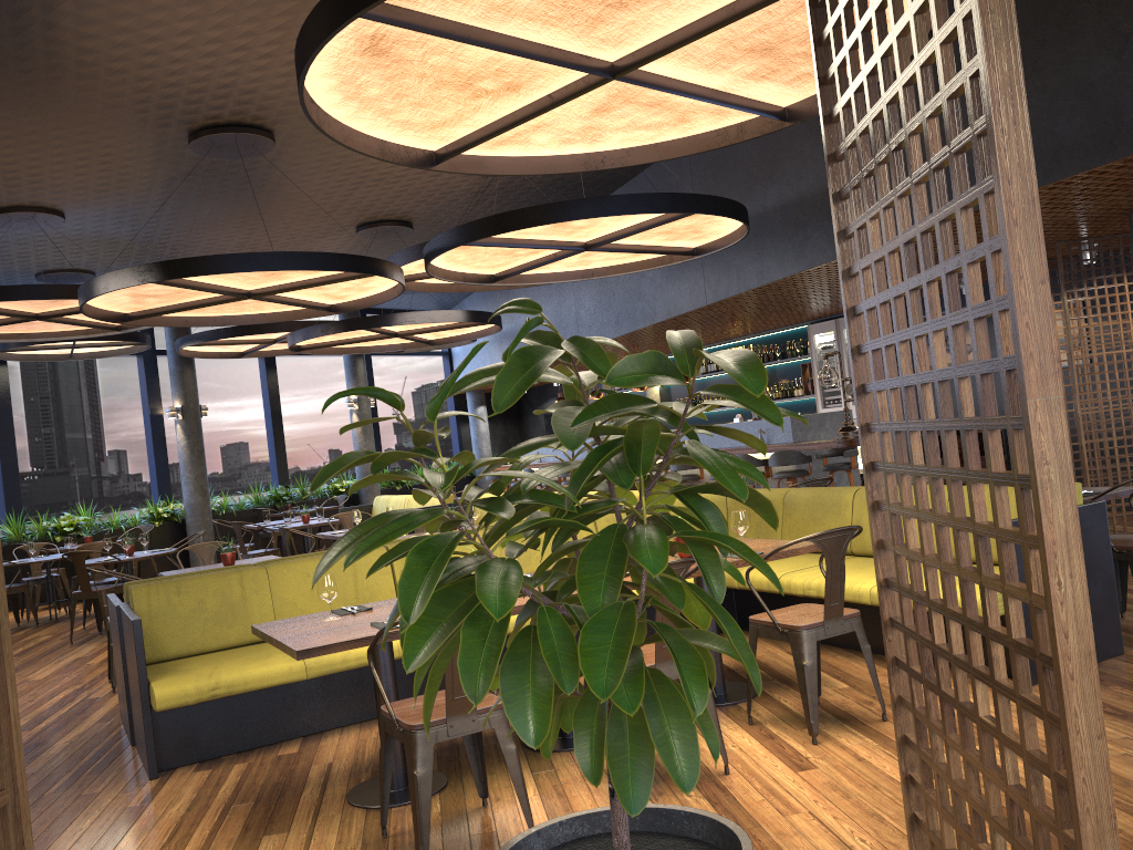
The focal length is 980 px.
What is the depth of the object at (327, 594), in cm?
442.0
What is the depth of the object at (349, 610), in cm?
458.2
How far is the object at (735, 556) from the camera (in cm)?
496.4
